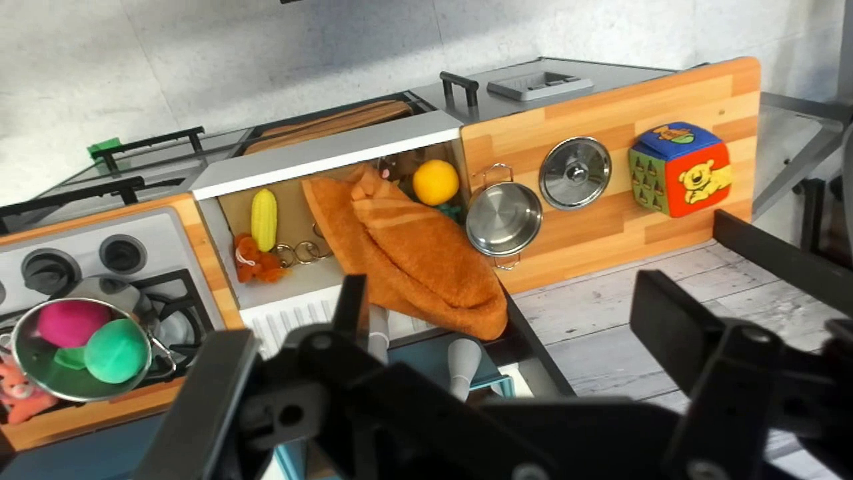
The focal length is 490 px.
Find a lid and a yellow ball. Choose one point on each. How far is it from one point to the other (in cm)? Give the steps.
Lid: at (576, 173), depth ~ 60.7 cm
Yellow ball: at (436, 181), depth ~ 61.7 cm
Gap in the image plane ~ 17.3 cm
Depth gap = 61.7 - 60.7 = 1.0 cm
Straight-line distance = sqrt(gap in the image plane**2 + depth gap**2) = sqrt(17.3**2 + 1.0**2) = 17.3 cm
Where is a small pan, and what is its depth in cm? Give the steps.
Position in the image: (503, 220)
Opposite edges: (479, 251), (522, 185)
Size in the image = sqrt((522 - 479)**2 + (251 - 185)**2) = 79 px
Actual size ~ 9.6 cm
Depth = focal length * actual size / size in the image = 490 * 9.6 / 79 = 59.5 cm
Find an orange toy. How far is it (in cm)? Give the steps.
Position in the image: (256, 262)
Opposite edges: (235, 258), (278, 257)
Size in the image = sqrt((278 - 235)**2 + (258 - 257)**2) = 43 px
Actual size ~ 5.3 cm
Depth = focal length * actual size / size in the image = 490 * 5.3 / 43 = 60.4 cm
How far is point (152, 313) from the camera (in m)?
0.545
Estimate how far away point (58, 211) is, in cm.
57.3
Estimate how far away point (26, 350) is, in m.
0.510
